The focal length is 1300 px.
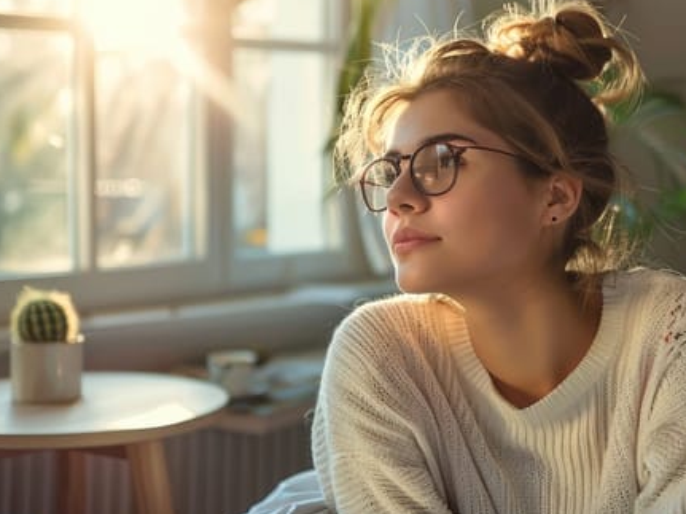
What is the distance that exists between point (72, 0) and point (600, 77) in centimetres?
126

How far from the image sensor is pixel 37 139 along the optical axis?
260cm

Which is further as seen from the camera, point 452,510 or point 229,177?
point 229,177

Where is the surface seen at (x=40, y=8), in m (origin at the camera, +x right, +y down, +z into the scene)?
(-0.58, -0.48, 2.56)

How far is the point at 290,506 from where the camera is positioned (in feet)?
5.39

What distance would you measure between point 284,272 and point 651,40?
54.1 inches

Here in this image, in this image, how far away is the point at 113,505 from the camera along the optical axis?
2.49m

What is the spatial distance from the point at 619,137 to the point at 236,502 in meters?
1.54

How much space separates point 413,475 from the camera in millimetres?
1518

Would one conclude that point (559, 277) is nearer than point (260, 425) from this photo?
Yes

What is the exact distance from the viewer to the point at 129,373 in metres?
2.38

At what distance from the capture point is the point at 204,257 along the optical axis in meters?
2.96

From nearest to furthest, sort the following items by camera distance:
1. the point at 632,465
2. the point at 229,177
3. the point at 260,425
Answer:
the point at 632,465
the point at 260,425
the point at 229,177

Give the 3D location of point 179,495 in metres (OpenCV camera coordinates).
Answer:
(-0.32, 0.47, 2.60)

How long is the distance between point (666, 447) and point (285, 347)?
160cm

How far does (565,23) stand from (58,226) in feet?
4.45

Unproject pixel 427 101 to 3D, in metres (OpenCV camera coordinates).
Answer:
(0.10, -0.19, 1.57)

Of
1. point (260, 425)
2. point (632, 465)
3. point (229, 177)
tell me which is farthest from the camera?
point (229, 177)

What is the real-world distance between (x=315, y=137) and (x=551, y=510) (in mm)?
1782

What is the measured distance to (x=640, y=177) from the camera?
3710 mm

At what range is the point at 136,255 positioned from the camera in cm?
284

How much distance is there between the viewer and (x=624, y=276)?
165 centimetres

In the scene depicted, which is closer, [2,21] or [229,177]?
[2,21]
